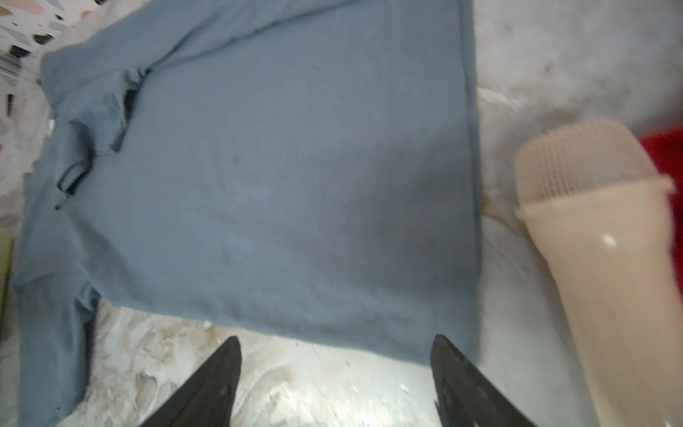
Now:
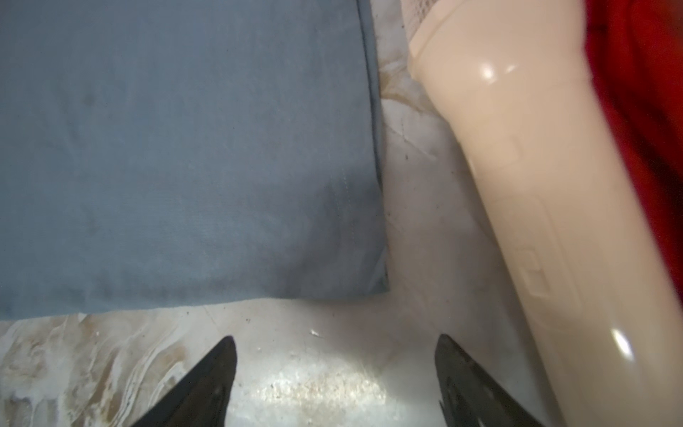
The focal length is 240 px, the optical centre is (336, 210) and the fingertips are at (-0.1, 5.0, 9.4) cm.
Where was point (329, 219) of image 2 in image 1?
[429, 301]
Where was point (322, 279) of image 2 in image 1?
[418, 348]
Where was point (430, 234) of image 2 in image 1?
[515, 333]
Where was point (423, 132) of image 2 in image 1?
[517, 251]
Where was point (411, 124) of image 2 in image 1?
[507, 242]
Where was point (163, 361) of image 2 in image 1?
[271, 378]
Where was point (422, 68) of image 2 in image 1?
[530, 224]
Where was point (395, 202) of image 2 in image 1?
[486, 300]
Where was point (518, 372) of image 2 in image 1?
out of view
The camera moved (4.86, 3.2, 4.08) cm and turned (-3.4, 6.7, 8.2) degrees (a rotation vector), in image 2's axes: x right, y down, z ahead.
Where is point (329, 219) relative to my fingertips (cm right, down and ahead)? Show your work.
Match in image 1: (429, 301)
Lens distortion: small
With the camera's turn undone = (429, 301) rotated by (3.4, -6.7, -8.2) degrees = (407, 271)
Parallax in x = 407 − 329 = 78 px
Pixels from centre = 407 − 336 = 71 px
Depth = (focal length × move right − pixels from centre × move ahead) ÷ parallax = (240 × 4.86 − 71 × 4.08) ÷ 78 = (1166.4 − 289.68) ÷ 78 = 876.72 ÷ 78 = 11.2 cm
Right of the camera = (x − centre x) × depth ÷ focal length = (329 − 336) × 11.2 ÷ 240 = -0.3 cm
Down from the camera = (y − centre y) × depth ÷ focal length = (219 − 210) × 11.2 ÷ 240 = 0.4 cm
From the fingertips = (right, down, depth) − fingertips = (-0.3, 0.4, 11.2) − (-0.1, 5.0, 9.4) = (-0.2, -4.6, 1.8) cm
Would the fingertips close on that exact spot? no
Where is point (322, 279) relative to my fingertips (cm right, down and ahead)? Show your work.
Match in image 1: (418, 348)
Lens distortion: small
With the camera's turn undone = (418, 348) rotated by (3.4, -6.7, -8.2) degrees = (402, 315)
Parallax in x = 402 − 322 = 80 px
Pixels from centre = 402 − 336 = 66 px
Depth = (focal length × move right − pixels from centre × move ahead) ÷ parallax = (240 × 4.86 − 66 × 4.08) ÷ 80 = (1166.4 − 269.28) ÷ 80 = 897.12 ÷ 80 = 11.2 cm
Right of the camera ≈ -0.7 cm
Down from the camera ≈ 3.0 cm
From the fingertips = (right, down, depth) − fingertips = (-0.7, 3.0, 11.2) − (-0.1, 5.0, 9.4) = (-0.6, -2.0, 1.8) cm
Would the fingertips close on that exact spot? no
